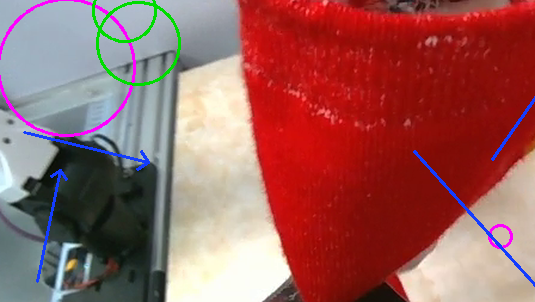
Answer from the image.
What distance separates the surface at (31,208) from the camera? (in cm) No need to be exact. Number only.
50
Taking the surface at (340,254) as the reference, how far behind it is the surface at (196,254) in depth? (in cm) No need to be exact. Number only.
50
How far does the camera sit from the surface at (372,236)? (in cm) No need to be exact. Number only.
7
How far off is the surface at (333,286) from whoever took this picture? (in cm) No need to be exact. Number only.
8
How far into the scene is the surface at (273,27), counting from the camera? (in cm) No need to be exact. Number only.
6
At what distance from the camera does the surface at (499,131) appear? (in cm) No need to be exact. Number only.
6
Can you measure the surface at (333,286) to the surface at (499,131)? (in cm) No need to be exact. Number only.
4
